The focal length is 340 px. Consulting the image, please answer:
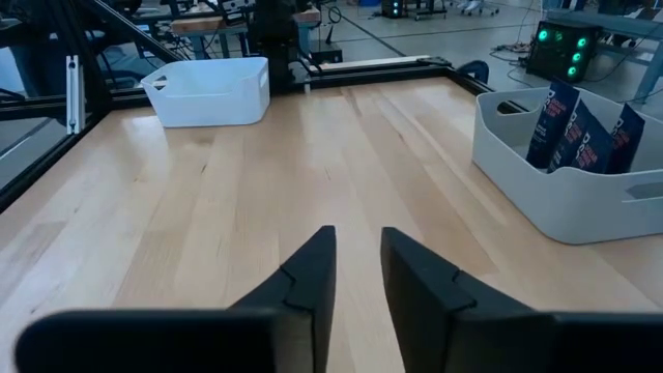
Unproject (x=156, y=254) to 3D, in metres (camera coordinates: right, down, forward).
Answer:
(-0.169, 0.068, 0.326)

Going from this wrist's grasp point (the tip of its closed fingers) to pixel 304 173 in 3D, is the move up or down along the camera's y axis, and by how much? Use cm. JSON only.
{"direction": "up", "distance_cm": 3.3}

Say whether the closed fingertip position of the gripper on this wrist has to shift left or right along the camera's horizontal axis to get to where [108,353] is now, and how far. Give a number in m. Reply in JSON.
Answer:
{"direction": "left", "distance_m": 0.033}

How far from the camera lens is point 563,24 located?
3036 millimetres

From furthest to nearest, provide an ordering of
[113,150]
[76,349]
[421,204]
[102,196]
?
[113,150] > [102,196] > [421,204] > [76,349]

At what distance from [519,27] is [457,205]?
216.06 inches

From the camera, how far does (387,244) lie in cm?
9.6

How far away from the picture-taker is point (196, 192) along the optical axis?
41.3cm

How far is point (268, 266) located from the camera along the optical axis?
1.004 feet

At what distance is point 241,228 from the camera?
35.2 centimetres

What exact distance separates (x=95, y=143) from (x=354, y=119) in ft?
1.414

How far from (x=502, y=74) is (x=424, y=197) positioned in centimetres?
363.4

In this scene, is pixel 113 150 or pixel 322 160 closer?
pixel 322 160

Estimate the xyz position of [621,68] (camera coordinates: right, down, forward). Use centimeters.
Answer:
(279.9, -111.6, 320.9)

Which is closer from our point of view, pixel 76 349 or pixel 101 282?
pixel 76 349

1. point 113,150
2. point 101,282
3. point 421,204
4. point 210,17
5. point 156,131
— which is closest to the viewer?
point 101,282

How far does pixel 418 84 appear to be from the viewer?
711 millimetres

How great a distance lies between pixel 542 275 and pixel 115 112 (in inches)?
29.88

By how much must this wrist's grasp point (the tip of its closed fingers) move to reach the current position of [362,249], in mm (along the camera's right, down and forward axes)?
(19, 42, 210)

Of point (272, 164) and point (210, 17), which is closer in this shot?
point (272, 164)

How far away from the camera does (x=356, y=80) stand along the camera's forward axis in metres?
0.724

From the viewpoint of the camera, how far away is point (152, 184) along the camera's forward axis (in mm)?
432

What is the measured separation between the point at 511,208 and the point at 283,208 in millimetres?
246

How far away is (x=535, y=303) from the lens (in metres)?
0.260

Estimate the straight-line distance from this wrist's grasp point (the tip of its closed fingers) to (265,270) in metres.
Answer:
0.214

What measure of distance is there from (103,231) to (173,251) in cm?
9.7

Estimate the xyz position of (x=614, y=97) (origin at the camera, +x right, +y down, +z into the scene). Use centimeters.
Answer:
(230.6, -70.5, 270.1)
